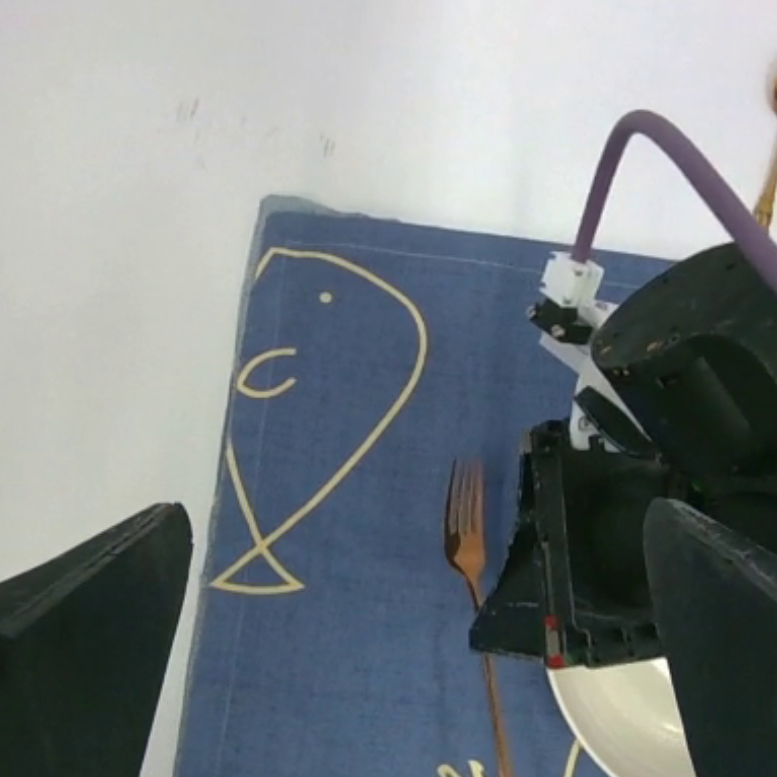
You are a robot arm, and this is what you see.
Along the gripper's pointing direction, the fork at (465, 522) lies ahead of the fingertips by 16.6 cm.
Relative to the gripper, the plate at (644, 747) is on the right.
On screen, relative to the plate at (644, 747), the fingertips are higher.
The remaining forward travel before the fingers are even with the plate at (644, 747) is 5.8 cm.
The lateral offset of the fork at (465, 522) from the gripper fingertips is 2.9 cm to the right.
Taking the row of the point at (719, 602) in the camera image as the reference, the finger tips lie above it.
